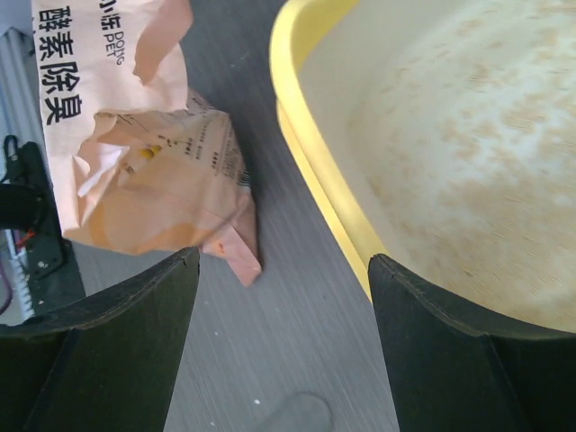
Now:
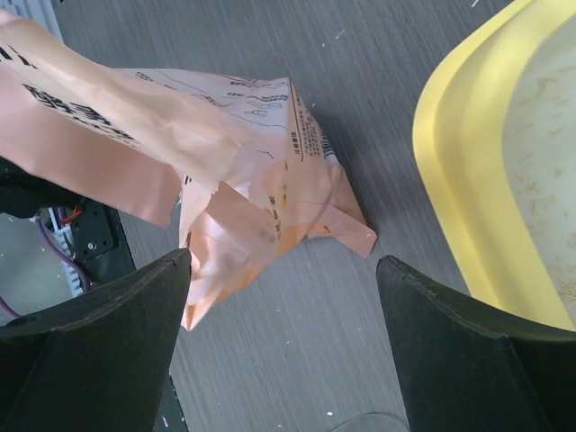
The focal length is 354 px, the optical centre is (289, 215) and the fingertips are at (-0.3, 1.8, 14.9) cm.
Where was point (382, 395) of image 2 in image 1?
[301, 374]
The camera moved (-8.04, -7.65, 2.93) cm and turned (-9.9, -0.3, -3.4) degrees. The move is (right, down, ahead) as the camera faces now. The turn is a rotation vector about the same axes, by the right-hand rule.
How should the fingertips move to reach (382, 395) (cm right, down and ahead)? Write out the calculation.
Same point in image 1: (301, 374)
Lens distortion: small
Without the rotation = (301, 374) rotated by (9.9, 0.3, 3.4) degrees = (295, 306)
Shift in y = 306 - 395 = -89 px
Pixels from centre = 306 - 215 = 91 px
Depth = (focal length * move down - pixels from centre * move ahead) / shift = (354 * (-7.65) - 91 * 2.93) / (-89) = (-2708.1 - 266.63) / (-89) = -2974.73 / (-89) = 33.4 cm
Right of the camera: about 8.9 cm
Down from the camera: about 17.1 cm
From the fingertips = (right, down, depth) - fingertips = (8.9, 17.1, 33.4) - (-0.3, 1.8, 14.9) = (9.2, 15.3, 18.5) cm
Is that point where the fingertips would close? no
